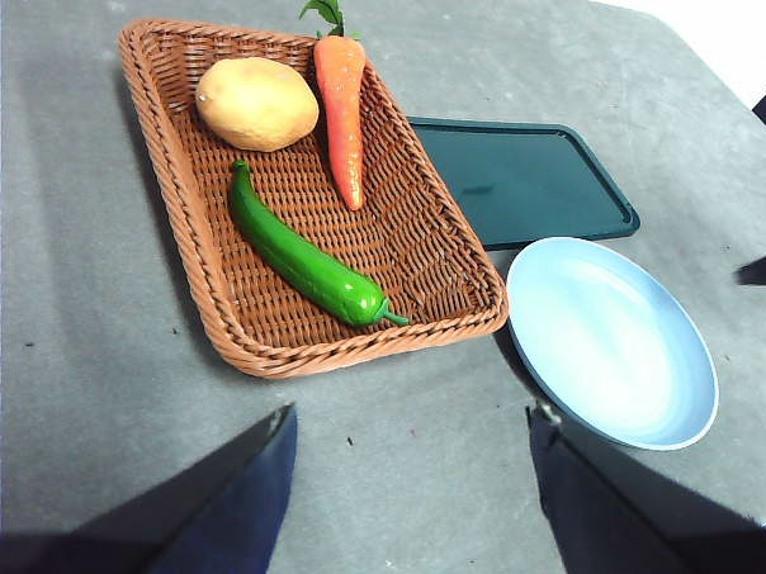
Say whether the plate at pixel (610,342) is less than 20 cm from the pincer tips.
no
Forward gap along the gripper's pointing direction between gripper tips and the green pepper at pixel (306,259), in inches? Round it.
9 in ahead.
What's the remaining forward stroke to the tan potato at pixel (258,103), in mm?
Something like 311 mm.
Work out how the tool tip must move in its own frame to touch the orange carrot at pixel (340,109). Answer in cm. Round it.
Go 6 cm to the left, 6 cm up and 35 cm forward.
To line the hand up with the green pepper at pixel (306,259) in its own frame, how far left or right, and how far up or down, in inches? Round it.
In the gripper's frame, pointing the fingers straight at the green pepper at pixel (306,259) calls for a shift of 3 in to the left and 1 in down.
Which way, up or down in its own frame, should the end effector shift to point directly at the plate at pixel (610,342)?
In the gripper's own frame, the vertical direction toward the plate at pixel (610,342) is down.
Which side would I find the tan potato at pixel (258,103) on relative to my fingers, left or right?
Easy: left.
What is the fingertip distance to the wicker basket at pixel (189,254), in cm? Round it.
23 cm, roughly.
